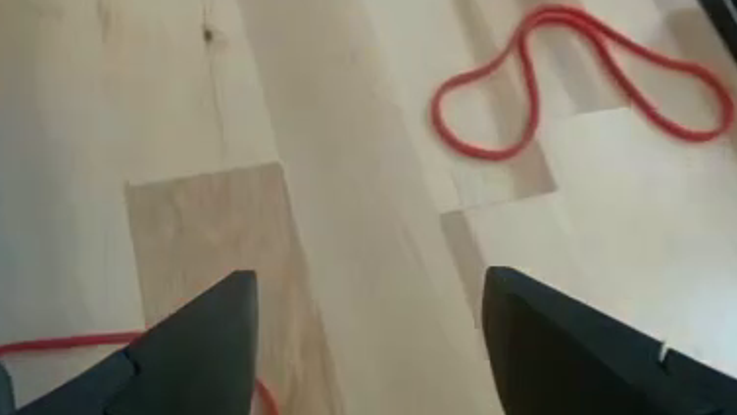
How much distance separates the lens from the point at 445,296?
18.8cm

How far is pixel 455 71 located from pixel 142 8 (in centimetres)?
10.8

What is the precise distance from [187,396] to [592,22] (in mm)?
224

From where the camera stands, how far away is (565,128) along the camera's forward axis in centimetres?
22.2

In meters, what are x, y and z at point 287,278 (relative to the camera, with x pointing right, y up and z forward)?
(-0.023, -0.020, 0.178)

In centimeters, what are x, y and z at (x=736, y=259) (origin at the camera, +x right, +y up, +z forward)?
(12.0, -1.7, 21.7)

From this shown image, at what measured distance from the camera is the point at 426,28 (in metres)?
0.23

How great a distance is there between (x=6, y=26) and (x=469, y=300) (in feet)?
0.54

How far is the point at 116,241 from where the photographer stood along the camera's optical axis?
0.17 metres

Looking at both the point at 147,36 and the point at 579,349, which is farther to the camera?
the point at 147,36

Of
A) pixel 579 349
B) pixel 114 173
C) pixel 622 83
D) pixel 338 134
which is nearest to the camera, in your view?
pixel 579 349

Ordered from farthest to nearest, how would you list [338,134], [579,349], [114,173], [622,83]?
[622,83] → [338,134] → [114,173] → [579,349]

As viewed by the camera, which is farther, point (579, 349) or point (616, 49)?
point (616, 49)

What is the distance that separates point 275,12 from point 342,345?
0.11m

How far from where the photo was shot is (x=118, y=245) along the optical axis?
6.71 inches

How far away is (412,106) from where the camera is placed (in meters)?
0.21

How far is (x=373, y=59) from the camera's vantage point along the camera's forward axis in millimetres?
215

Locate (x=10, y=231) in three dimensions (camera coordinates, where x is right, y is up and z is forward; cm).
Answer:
(-9.7, -0.7, 16.5)

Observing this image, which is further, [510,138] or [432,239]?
[510,138]

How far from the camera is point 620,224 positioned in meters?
0.21

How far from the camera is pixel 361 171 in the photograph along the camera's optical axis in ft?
0.65
